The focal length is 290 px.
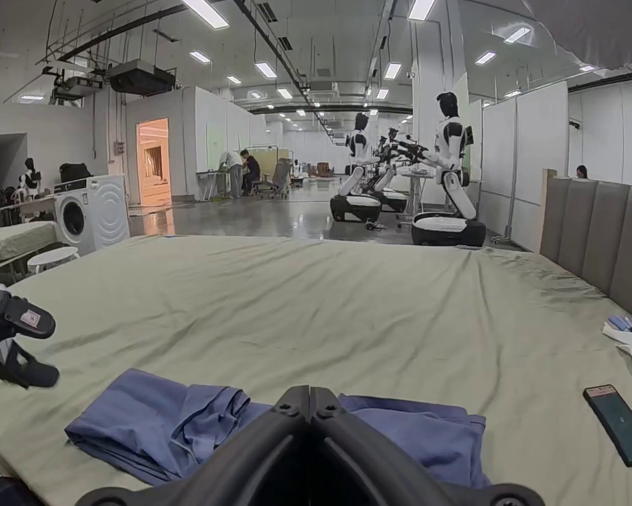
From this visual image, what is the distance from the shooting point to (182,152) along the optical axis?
690.0cm

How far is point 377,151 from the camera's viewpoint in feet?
13.777

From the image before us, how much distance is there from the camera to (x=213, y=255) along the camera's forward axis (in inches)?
38.84

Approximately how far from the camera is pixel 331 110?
7.745 metres

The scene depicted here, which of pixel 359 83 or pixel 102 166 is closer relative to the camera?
pixel 102 166

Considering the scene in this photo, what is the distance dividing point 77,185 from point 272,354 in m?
2.925

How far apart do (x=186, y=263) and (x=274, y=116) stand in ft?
26.545

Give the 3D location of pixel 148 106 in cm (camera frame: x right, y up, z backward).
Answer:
(-456.0, 411.7, -653.3)

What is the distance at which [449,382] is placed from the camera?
367 mm

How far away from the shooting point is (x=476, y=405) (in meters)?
0.317

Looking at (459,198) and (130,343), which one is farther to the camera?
(459,198)

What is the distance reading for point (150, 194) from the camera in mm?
7325

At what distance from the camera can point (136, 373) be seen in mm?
343

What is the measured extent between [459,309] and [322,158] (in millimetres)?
7794

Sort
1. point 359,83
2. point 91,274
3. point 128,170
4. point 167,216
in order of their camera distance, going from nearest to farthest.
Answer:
point 91,274, point 167,216, point 128,170, point 359,83

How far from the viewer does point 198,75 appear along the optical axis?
763.0 centimetres

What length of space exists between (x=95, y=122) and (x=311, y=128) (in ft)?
20.038

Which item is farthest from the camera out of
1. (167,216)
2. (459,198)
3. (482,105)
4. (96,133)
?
(96,133)

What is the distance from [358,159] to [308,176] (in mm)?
4016

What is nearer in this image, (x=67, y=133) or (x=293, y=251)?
(x=293, y=251)

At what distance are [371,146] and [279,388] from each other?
14.048ft

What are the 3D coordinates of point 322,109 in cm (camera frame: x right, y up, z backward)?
(21.8, 411.6, -775.5)

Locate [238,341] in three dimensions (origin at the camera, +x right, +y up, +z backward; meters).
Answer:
(-0.134, -0.151, -0.472)
